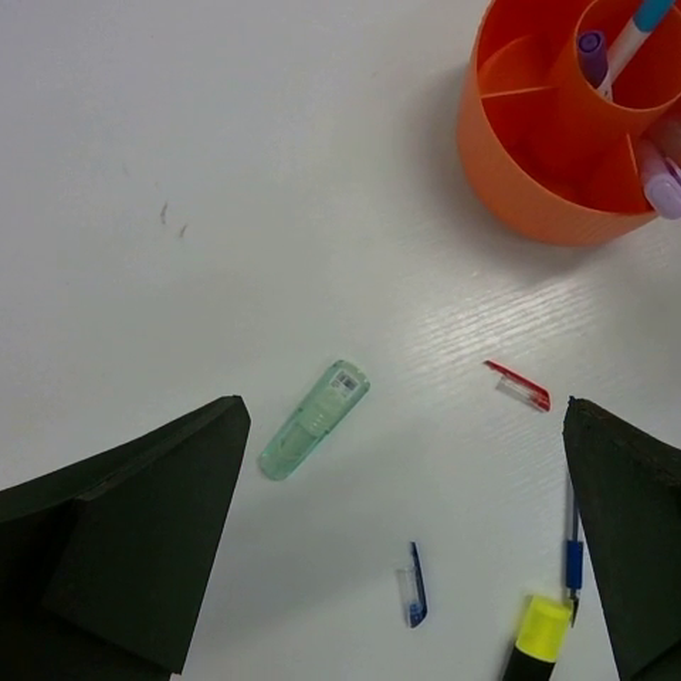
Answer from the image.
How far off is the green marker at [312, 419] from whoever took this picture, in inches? about 13.4 inches
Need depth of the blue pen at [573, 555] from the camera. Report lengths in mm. about 355 millimeters
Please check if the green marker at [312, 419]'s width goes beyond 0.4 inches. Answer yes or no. yes
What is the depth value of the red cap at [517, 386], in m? about 0.365 meters
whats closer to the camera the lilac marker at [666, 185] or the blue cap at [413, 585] the lilac marker
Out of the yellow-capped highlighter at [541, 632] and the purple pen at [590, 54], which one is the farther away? the yellow-capped highlighter
